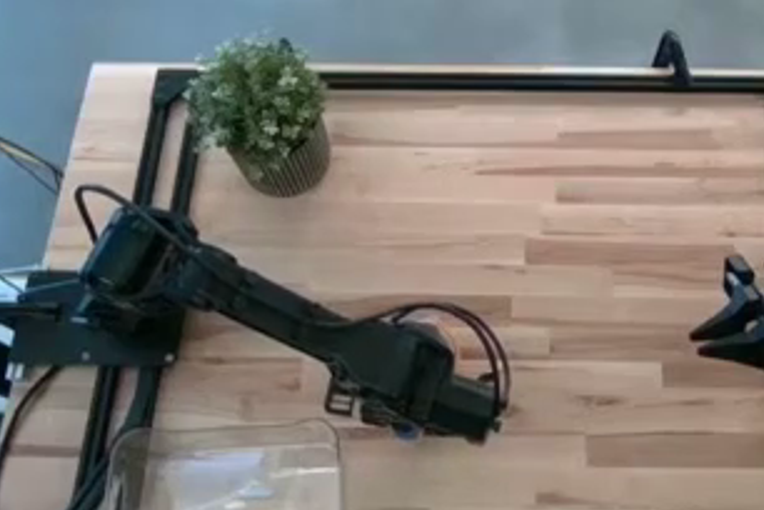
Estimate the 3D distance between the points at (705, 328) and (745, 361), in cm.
5.2
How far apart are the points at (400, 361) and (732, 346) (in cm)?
35.4
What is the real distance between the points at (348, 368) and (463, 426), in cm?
13.9
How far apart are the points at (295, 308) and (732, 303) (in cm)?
46.9
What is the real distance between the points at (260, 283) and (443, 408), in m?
0.219
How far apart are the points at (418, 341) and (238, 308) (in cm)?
16.5
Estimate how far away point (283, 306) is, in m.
0.688
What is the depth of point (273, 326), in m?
0.681
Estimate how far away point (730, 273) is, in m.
0.916
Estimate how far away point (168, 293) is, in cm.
65.8
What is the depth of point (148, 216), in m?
0.702
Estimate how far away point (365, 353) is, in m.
0.712
